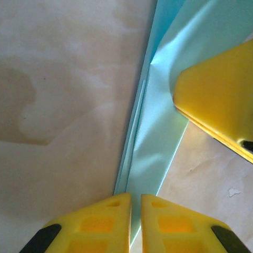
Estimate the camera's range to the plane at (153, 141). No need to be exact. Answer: Looks like 10 cm.
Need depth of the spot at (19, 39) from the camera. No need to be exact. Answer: Roughly 6 cm from the viewpoint.
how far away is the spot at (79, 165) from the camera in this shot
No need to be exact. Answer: Maybe 8 cm.
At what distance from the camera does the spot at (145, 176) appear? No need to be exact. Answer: It's about 10 cm away.
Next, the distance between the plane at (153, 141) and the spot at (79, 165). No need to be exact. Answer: They're about 4 cm apart.
